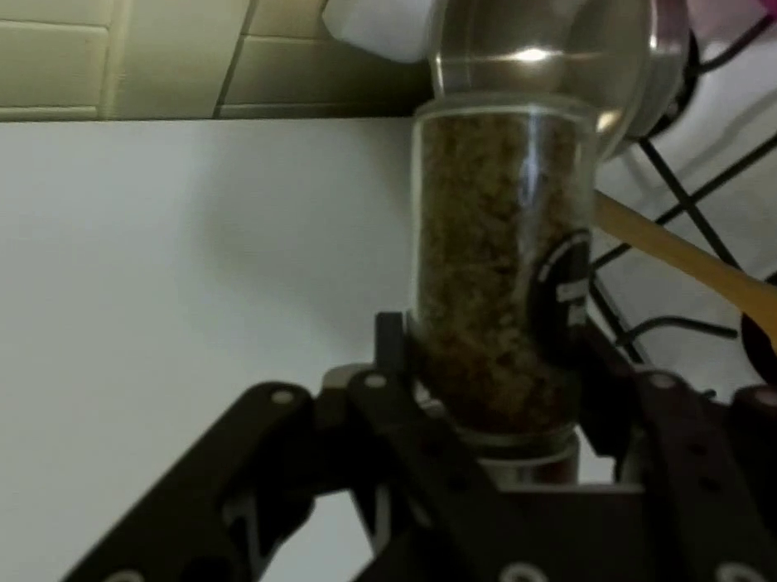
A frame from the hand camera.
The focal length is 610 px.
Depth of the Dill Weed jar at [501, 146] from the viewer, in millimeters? 137 millimeters
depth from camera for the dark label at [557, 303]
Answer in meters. 0.141 meters
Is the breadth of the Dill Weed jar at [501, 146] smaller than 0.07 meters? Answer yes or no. yes
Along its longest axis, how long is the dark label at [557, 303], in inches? 1.1 inches
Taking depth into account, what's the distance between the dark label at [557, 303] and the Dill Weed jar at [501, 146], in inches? 1.5 inches
